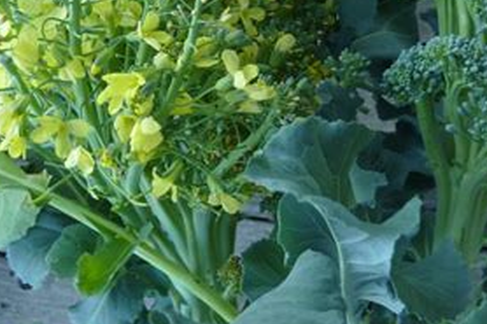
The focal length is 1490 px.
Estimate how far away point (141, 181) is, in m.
0.694
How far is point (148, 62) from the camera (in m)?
0.673
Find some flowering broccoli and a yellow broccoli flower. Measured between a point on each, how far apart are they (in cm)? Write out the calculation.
Flowering broccoli: at (137, 0), depth ≈ 67.5 cm
Yellow broccoli flower: at (9, 126), depth ≈ 67.6 cm
Offset in the image plane ≈ 8.2 cm
Depth offset = 67.6 - 67.5 = 0.1 cm
Distance = sqrt(offset in the image plane^2 + depth offset^2) = sqrt(8.2^2 + 0.1^2) = 8.2 cm
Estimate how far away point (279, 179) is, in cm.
65.3
